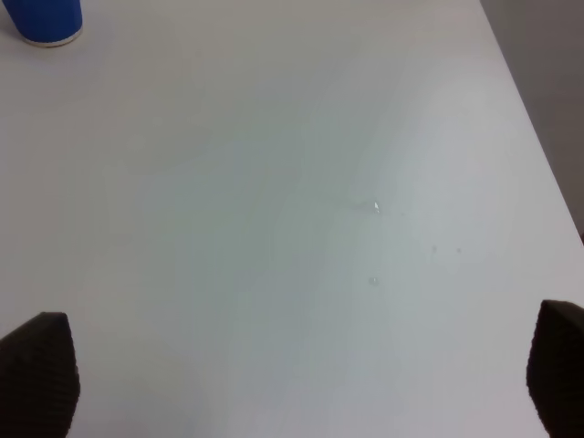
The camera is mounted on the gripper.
Query: What distance separates the surface at <196, 161> from the camera? [centimeters]
Result: 43.6 centimeters.
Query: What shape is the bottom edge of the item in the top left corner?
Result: Its bottom edge is rounded.
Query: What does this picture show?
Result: A pale, mostly bare surface with a few small marks on it, a blue object partly in view at the top left, and dark gripper fingers at the lower left and right edges.
Query: The surface at <507, 320> or the surface at <314, 74>: which one is farther away from the camera?
Result: The surface at <314, 74>.
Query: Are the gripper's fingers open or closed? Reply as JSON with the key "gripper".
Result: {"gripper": "open"}
Query: I need to know which of the blue cup at <45, 20> and the surface at <79, 250> is farther from the camera.
Result: The blue cup at <45, 20>.
